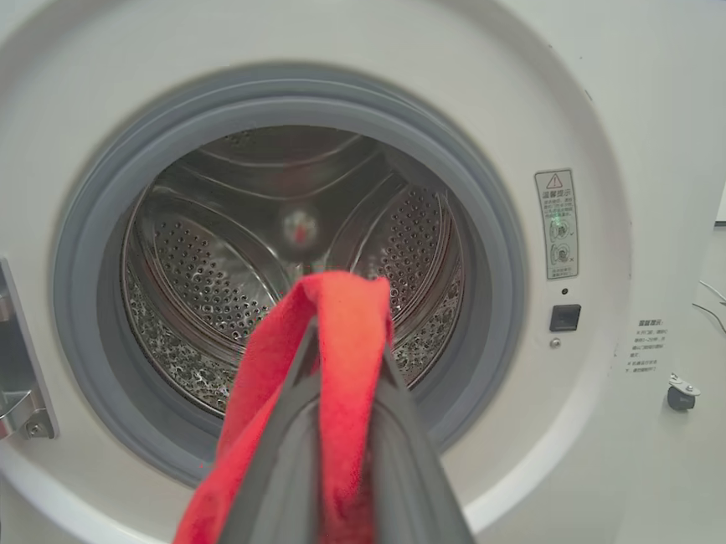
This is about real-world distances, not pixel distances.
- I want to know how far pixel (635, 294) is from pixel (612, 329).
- approximately 0.031 m
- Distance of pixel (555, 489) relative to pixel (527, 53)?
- approximately 0.325 m
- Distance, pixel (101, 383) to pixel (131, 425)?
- approximately 0.040 m
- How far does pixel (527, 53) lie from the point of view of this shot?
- approximately 0.231 m
